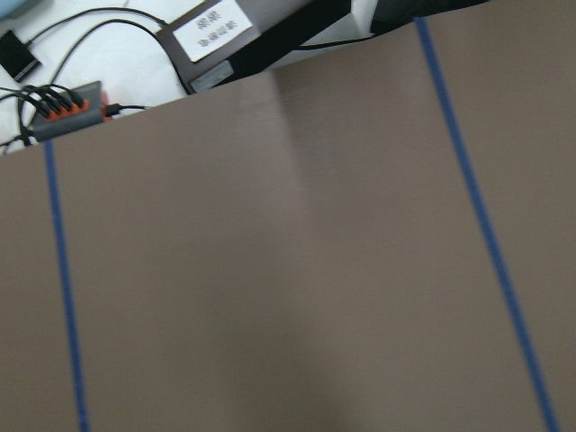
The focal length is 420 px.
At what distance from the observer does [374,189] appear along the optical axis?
1.293ft

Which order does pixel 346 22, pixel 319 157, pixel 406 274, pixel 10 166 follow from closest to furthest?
pixel 406 274 → pixel 319 157 → pixel 10 166 → pixel 346 22

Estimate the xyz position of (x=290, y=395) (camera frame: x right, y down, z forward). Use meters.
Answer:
(0.001, 0.160, 0.369)

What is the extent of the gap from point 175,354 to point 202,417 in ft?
0.198

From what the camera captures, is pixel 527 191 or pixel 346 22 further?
pixel 346 22

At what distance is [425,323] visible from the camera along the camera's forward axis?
0.370 meters

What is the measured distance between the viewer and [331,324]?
1.234 ft

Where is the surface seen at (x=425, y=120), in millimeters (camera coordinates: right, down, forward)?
(131, -91, 401)

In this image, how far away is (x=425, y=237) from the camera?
0.383 m

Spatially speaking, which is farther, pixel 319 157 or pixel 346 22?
pixel 346 22

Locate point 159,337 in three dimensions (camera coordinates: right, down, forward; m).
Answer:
(-0.120, 0.115, 0.388)

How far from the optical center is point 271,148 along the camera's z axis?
41.0 centimetres

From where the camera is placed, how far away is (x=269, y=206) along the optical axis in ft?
1.311

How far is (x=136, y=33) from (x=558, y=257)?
1.718 feet

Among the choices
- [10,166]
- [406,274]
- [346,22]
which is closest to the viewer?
[406,274]

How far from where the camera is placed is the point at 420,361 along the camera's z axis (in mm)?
364

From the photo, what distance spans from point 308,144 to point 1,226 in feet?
1.056

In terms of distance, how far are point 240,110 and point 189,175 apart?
8.4 cm

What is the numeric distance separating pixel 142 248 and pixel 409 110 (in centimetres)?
29.2

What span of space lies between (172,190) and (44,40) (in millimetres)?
299

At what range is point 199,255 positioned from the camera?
0.398 metres

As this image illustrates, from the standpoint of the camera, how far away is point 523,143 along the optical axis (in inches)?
15.33

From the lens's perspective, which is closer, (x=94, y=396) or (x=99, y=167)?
(x=94, y=396)
